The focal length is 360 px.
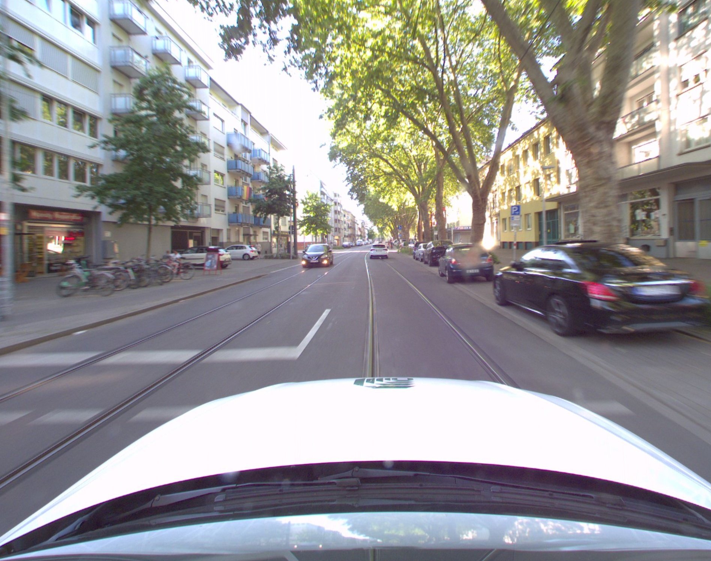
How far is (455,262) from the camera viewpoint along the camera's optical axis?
12906 millimetres

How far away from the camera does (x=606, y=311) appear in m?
4.77

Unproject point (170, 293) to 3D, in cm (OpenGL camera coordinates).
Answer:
(-591, -34, -1228)

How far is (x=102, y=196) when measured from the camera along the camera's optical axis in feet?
56.5

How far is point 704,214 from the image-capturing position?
16.6 m

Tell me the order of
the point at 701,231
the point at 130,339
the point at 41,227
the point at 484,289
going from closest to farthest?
1. the point at 130,339
2. the point at 484,289
3. the point at 701,231
4. the point at 41,227

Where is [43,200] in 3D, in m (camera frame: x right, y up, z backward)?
(-14.87, 3.88, -18.13)

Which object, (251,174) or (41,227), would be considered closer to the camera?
(41,227)

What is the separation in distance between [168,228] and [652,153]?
33.6 m

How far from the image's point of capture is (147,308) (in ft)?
31.0

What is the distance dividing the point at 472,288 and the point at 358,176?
36.2 meters

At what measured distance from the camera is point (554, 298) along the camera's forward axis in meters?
5.74

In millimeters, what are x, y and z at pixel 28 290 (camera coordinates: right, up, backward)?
(-11874, -267, -14243)

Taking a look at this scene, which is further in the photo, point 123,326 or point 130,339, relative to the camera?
point 123,326

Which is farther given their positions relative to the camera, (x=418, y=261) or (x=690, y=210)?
(x=418, y=261)

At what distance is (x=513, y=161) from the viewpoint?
1616 inches

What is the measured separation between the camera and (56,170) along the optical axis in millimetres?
18667

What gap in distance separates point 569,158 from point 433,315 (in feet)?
17.7

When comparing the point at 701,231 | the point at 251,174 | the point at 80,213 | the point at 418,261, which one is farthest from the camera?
the point at 251,174

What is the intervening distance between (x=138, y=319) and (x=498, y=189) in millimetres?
47784

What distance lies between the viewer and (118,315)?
8568 mm

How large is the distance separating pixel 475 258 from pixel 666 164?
14.9m

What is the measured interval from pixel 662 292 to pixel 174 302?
1083cm
